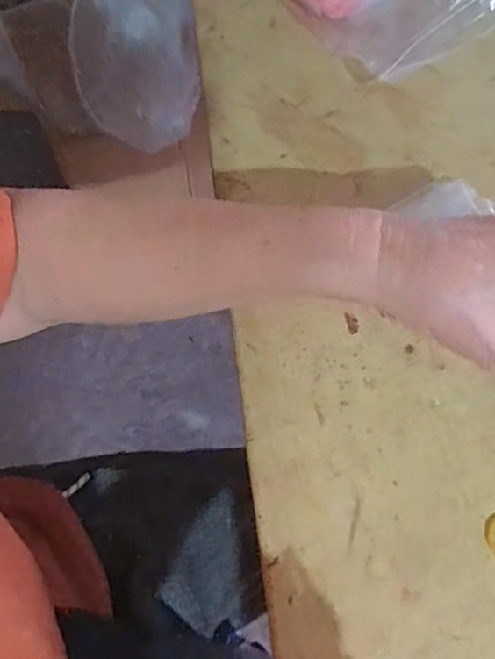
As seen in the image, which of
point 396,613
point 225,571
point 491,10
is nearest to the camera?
point 396,613

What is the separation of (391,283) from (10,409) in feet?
3.307

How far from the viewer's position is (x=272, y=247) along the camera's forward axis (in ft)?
0.850

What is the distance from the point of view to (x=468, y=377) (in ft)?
1.110

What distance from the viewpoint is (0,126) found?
0.810 metres

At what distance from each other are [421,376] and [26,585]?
0.252 m

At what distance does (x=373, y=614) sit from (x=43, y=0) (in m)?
0.785

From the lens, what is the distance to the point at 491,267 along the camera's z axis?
0.233 meters

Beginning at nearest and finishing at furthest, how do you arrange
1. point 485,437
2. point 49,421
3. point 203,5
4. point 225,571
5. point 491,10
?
point 485,437 < point 491,10 < point 203,5 < point 225,571 < point 49,421

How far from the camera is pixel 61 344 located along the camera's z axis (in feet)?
3.807

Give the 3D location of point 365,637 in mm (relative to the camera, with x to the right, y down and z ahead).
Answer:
(57, 148, 290)

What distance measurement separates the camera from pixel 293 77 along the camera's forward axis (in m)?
0.425

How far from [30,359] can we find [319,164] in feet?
3.002

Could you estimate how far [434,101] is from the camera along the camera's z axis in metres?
0.421

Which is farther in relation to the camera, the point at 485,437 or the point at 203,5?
the point at 203,5

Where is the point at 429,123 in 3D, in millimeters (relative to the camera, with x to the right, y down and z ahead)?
(139, -158, 414)

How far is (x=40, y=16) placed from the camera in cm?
70.0

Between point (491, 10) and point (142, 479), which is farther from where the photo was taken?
point (142, 479)

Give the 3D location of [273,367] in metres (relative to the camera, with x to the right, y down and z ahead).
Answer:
(0.015, 0.021, 0.339)

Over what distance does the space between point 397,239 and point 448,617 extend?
189 millimetres

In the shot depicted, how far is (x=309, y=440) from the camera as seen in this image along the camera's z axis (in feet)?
1.067

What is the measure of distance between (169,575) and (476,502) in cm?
26.6

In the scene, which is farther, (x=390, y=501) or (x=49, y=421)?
(x=49, y=421)
